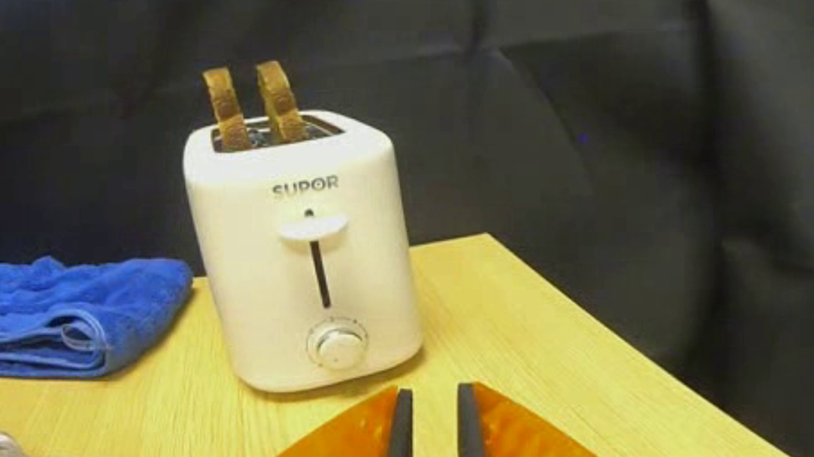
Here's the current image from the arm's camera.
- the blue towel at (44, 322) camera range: 0.340 metres
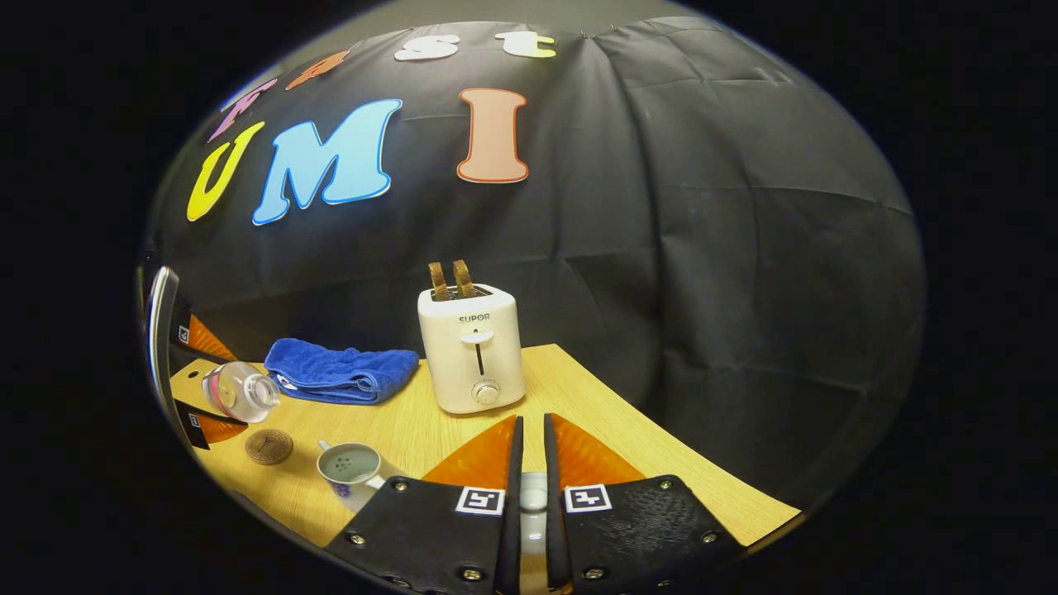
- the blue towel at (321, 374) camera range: 0.350 metres
